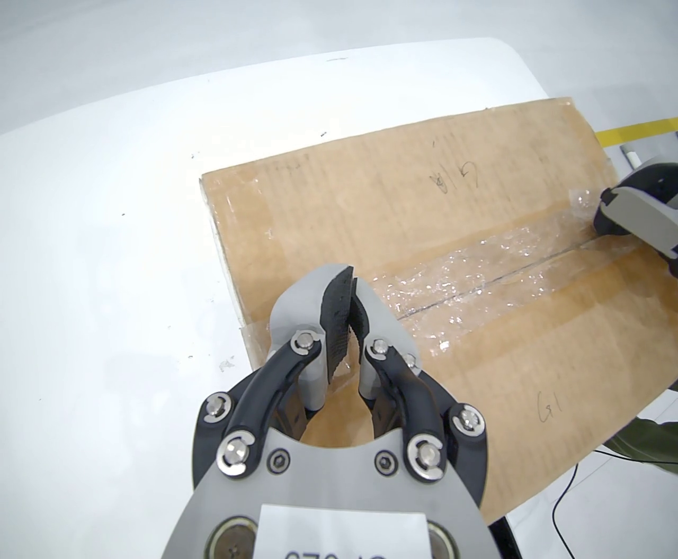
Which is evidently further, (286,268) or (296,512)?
(286,268)

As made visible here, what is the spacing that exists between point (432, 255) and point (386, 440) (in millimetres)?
117

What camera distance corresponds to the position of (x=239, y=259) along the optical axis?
0.454 feet

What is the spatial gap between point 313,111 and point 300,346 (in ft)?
1.260

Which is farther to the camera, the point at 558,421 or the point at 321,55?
the point at 321,55

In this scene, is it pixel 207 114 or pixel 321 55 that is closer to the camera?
pixel 207 114

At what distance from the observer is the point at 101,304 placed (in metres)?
0.273

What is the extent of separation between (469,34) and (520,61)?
1.338 metres

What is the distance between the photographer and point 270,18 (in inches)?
45.80

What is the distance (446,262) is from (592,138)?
19.4 centimetres

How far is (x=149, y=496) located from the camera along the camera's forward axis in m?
0.238

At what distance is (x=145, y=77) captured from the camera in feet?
3.354

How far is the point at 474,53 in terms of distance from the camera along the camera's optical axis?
42.7cm

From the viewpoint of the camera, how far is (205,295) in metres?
0.288

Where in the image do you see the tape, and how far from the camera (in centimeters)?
(477,275), 15.4 centimeters

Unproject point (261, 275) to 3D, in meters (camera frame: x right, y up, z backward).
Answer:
(-0.037, 0.005, -0.138)

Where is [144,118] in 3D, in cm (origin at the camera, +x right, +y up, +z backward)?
(-24.9, 22.5, -32.5)

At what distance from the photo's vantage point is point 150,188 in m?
0.307
